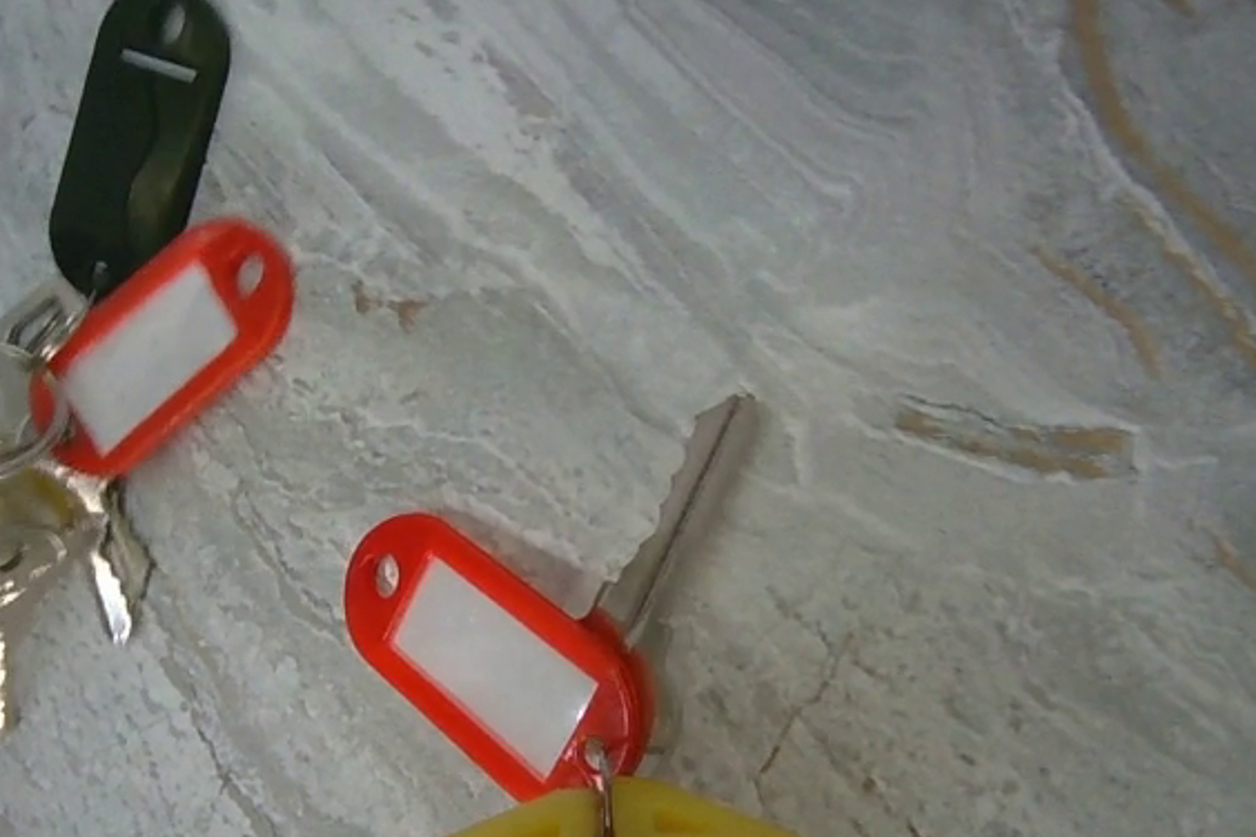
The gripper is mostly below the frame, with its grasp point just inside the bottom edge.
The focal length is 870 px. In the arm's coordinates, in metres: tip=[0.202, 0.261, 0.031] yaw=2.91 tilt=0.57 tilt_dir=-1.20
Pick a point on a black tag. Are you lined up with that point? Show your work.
Black tag: pixel (145, 119)
Where the gripper would land: (652, 780)
Gap right in the image ≈ -0.076 m
Gap up in the image ≈ 0.095 m
Image right, in the arm's axes = (cos(yaw), sin(yaw)) = (cos(2.91), sin(2.91)) = (-0.973, 0.230)
Image up, in the arm's axes = (-sin(yaw), cos(yaw)) = (-0.230, -0.973)
Move = gap right × image right + gap up × image up = -0.076 × (-0.973, 0.230) + 0.095 × (-0.230, -0.973) = (0.052, -0.110) m
Target = tip + move = (0.202, 0.261) + (0.052, -0.110) = (0.254, 0.151) m
Distance to move = √(0.052² + (-0.110)²) = 0.122 m
Lined up (within 0.02 m)? 0.122 ≥ 0.02, so no
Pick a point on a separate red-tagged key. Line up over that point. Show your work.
Separate red-tagged key: pixel (486, 664)
Where the gripper would land: (652, 780)
Gap right in the image ≈ -0.020 m
Gap up in the image ≈ 0.015 m
Image right, in the arm's axes = (cos(yaw), sin(yaw)) = (cos(2.91), sin(2.91)) = (-0.973, 0.230)
Image up, in the arm's axes = (-sin(yaw), cos(yaw)) = (-0.230, -0.973)
Move = gap right × image right + gap up × image up = -0.020 × (-0.973, 0.230) + 0.015 × (-0.230, -0.973) = (0.016, -0.019) m
Target = tip + move = (0.202, 0.261) + (0.016, -0.019) = (0.218, 0.242) m
Distance to move = √(0.016² + (-0.019)²) = 0.025 m
Lined up before the move (within 0.02 m)? 0.025 ≥ 0.02, so no
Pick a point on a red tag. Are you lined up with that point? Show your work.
Red tag: pixel (161, 372)
Where the gripper would land: (652, 780)
Gap right in the image ≈ -0.074 m
Gap up in the image ≈ 0.057 m
Image right, in the arm's axes = (cos(yaw), sin(yaw)) = (cos(2.91), sin(2.91)) = (-0.973, 0.230)
Image up, in the arm's axes = (-sin(yaw), cos(yaw)) = (-0.230, -0.973)
Move = gap right × image right + gap up × image up = -0.074 × (-0.973, 0.230) + 0.057 × (-0.230, -0.973) = (0.059, -0.072) m
Target = tip + move = (0.202, 0.261) + (0.059, -0.072) = (0.261, 0.189) m
Distance to move = √(0.059² + (-0.072)²) = 0.093 m
Lined up (within 0.02 m)? 0.093 ≥ 0.02, so no
